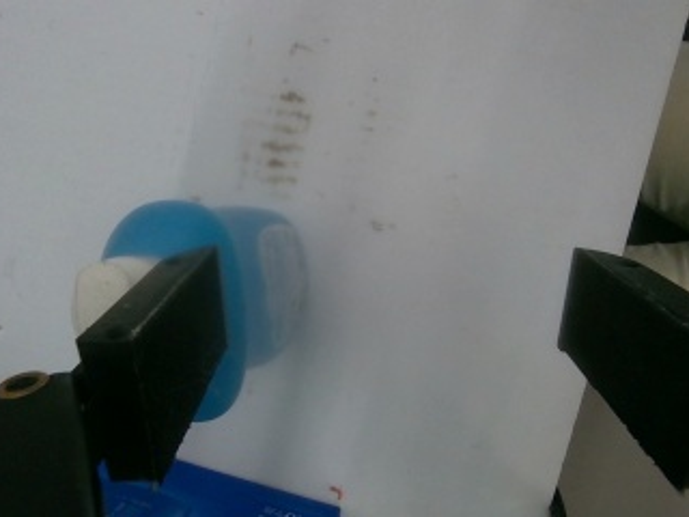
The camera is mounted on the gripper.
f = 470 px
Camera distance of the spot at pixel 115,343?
about 2.7 inches
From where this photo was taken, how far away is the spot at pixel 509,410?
about 12.4 inches
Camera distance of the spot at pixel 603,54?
about 11.8 inches
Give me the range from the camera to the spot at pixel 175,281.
about 3.4 inches
